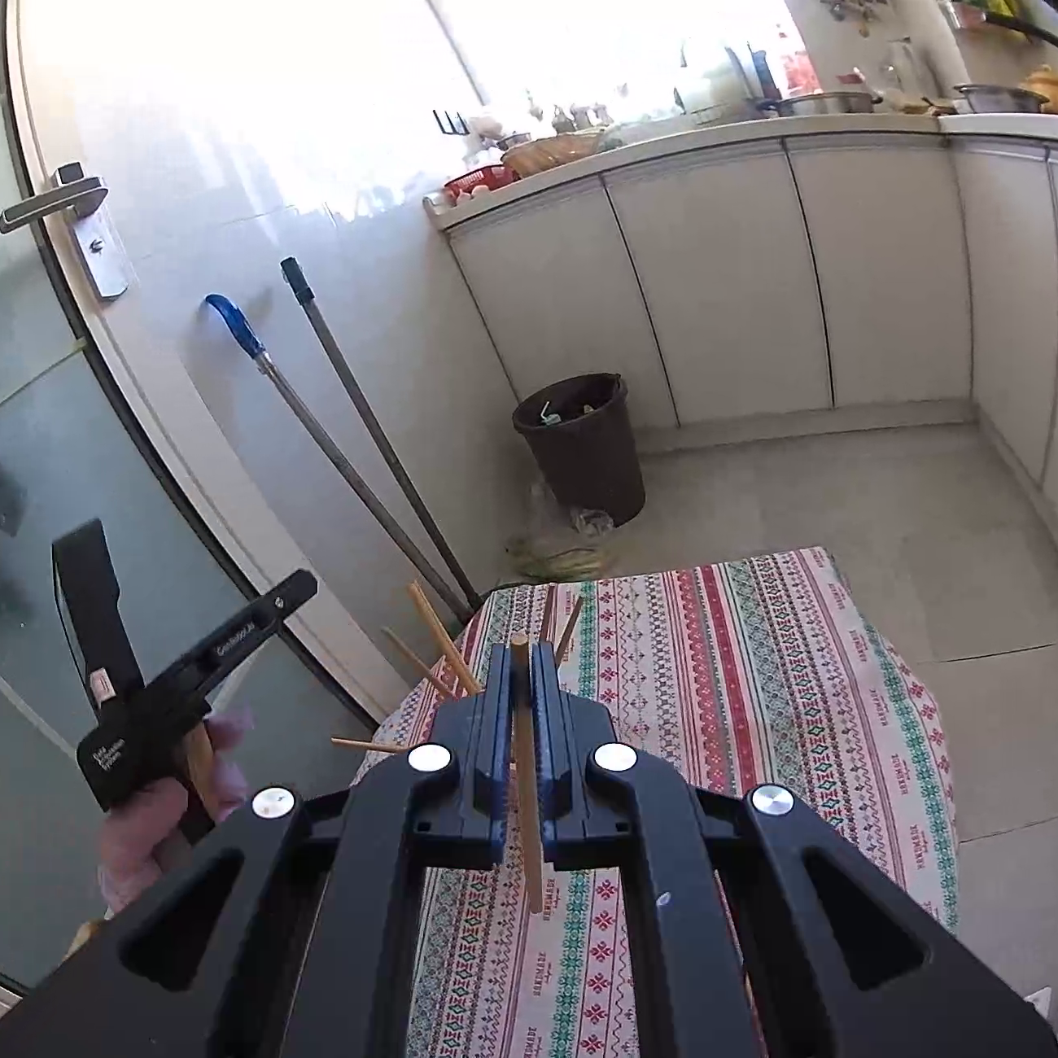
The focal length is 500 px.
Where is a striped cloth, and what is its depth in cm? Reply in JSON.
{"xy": [745, 674], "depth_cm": 44.7}
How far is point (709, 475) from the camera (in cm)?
116.2
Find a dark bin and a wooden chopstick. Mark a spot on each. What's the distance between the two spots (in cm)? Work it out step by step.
Dark bin: pixel (587, 456), depth ≈ 102.9 cm
Wooden chopstick: pixel (438, 633), depth ≈ 42.7 cm
Gap in the image plane ≈ 32.6 cm
Depth gap = 102.9 - 42.7 = 60.2 cm
Straight-line distance = √(gap in the image plane² + depth gap²) = √(32.6² + 60.2²) = 68.5 cm
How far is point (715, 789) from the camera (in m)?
0.376
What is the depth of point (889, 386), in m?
0.928
